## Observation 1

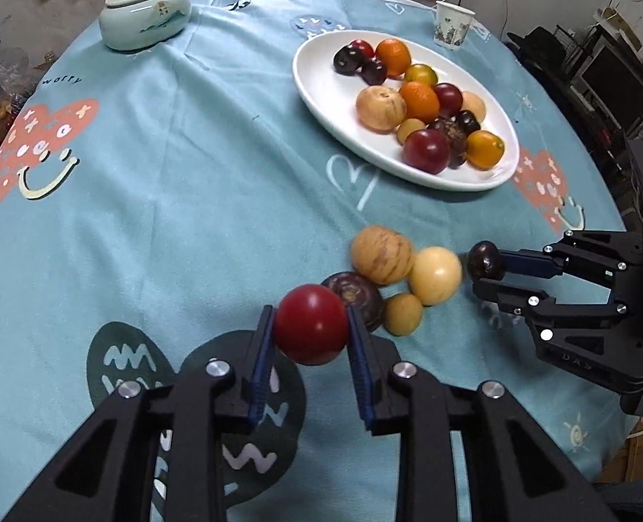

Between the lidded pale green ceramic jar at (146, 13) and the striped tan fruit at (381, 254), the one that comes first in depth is the striped tan fruit.
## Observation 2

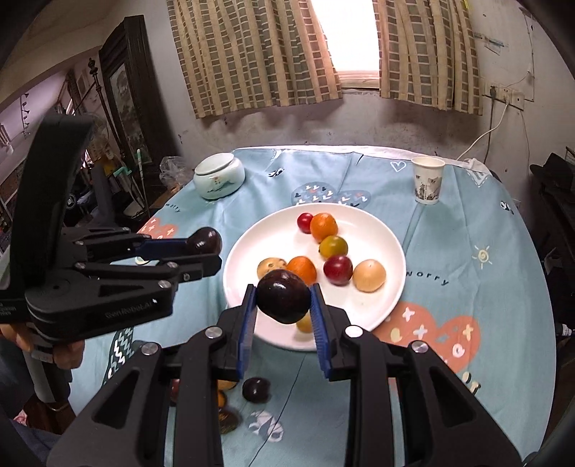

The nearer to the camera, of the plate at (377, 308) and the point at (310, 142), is the plate at (377, 308).
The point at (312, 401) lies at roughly 19 centimeters from the camera.
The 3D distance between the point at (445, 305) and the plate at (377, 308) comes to 10 centimeters.
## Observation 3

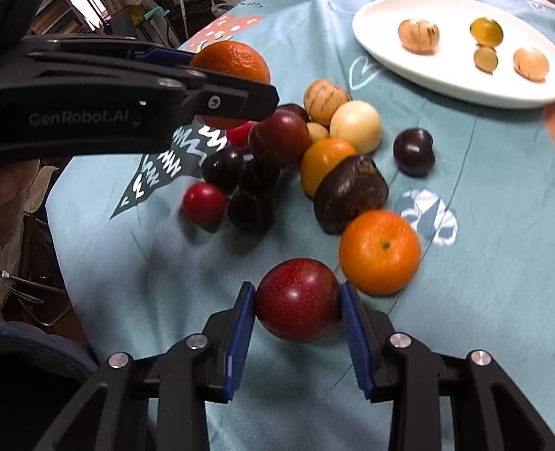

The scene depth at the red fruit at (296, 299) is 10 centimeters.
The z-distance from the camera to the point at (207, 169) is 21 centimeters.
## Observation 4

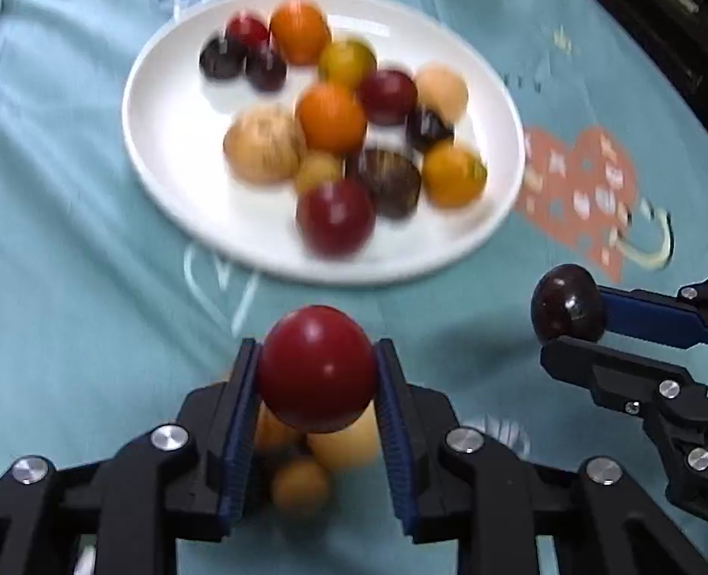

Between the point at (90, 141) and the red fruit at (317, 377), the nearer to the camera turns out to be the red fruit at (317, 377).
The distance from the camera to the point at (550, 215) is 30 centimeters.
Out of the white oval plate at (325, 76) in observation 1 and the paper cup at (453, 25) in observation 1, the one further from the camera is the paper cup.
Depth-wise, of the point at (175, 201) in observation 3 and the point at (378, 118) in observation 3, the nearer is the point at (378, 118) in observation 3.
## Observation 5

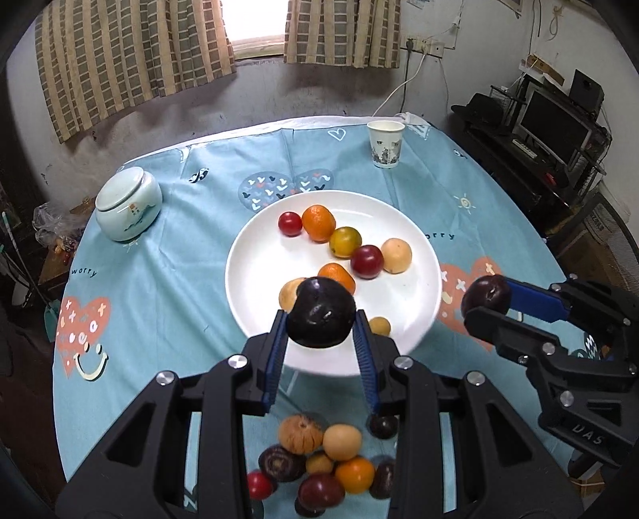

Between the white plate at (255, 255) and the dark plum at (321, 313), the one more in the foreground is the dark plum.
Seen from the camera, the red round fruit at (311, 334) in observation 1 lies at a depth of 10 centimeters.
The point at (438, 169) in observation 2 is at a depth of 32 centimeters.
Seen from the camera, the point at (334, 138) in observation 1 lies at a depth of 24 centimeters.
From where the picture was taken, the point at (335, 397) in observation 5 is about 22 centimeters away.
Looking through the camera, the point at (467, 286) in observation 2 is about 23 centimeters away.
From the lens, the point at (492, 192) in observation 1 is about 25 centimeters away.
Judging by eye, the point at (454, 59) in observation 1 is 37 centimeters from the camera.
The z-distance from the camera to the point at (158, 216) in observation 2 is 52 centimeters.
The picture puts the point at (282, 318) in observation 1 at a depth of 11 centimeters.
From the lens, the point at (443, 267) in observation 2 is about 26 centimeters away.
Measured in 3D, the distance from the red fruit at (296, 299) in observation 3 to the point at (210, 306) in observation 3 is 9 centimeters.
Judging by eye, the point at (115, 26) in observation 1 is 21 centimeters from the camera.
